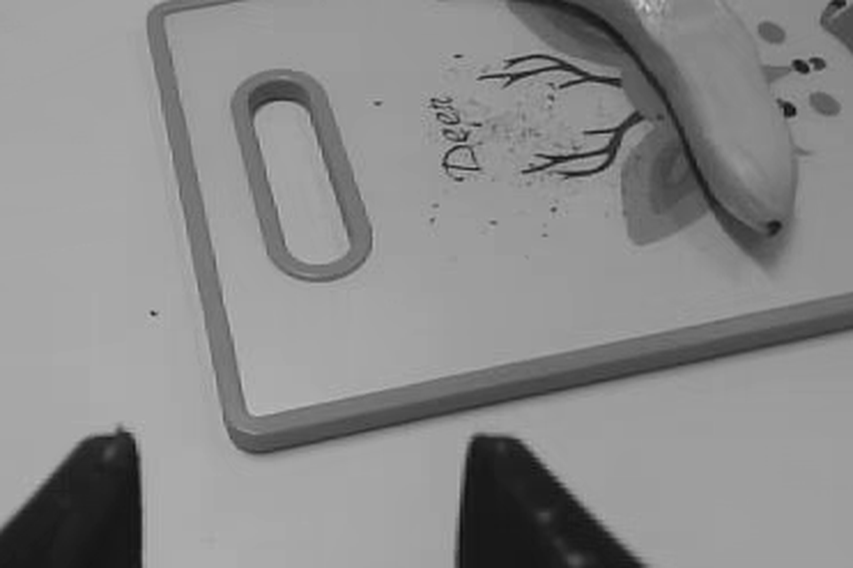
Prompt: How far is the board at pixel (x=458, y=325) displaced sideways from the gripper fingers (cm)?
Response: Right: 5.9 centimetres

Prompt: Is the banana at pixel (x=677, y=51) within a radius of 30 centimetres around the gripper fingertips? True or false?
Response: False

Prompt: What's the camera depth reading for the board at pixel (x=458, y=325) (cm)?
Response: Around 39.6 centimetres

